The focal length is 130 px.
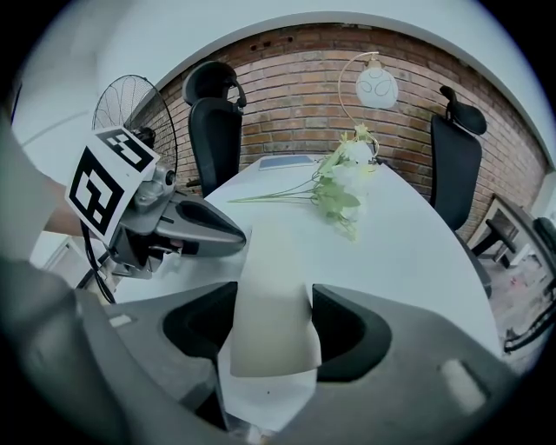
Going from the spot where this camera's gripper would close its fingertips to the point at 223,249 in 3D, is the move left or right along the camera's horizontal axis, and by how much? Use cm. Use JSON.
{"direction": "left", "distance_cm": 5.2}

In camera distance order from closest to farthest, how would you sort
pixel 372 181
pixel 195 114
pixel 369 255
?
pixel 369 255 → pixel 195 114 → pixel 372 181

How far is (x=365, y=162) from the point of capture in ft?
0.582

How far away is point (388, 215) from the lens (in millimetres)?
205

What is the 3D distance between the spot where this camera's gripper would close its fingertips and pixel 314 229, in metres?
0.126

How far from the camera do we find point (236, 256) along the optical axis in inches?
7.05

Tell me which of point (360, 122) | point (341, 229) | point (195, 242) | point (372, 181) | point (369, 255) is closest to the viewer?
point (195, 242)

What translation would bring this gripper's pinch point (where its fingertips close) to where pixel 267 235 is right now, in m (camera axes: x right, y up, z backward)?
(-0.002, 0.035, -0.047)

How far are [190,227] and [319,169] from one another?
22.7 centimetres

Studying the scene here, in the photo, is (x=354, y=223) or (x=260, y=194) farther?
(x=260, y=194)

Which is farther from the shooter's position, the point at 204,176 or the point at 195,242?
the point at 204,176

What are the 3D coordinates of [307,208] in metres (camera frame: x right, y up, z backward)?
(0.063, 0.025, -0.252)

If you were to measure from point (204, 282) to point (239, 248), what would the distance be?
0.214ft

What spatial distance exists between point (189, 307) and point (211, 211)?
0.430 ft

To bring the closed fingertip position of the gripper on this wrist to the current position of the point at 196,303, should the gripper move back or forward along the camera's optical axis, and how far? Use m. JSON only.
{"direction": "back", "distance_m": 0.052}

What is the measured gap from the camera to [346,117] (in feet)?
1.629

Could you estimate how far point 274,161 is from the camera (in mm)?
551

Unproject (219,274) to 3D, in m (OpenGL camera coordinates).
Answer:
(-0.073, -0.070, -0.159)

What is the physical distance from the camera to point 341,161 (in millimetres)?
194

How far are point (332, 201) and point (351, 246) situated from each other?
69 millimetres

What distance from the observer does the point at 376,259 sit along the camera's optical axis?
14.3 centimetres

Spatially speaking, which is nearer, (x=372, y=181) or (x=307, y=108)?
(x=372, y=181)

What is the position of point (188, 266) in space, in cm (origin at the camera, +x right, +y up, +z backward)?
(-13.0, -6.9, -17.2)

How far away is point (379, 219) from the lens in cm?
20.0

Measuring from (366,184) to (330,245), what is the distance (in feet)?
0.831

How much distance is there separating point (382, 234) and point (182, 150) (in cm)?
138.2

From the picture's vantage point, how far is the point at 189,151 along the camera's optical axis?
0.909 m
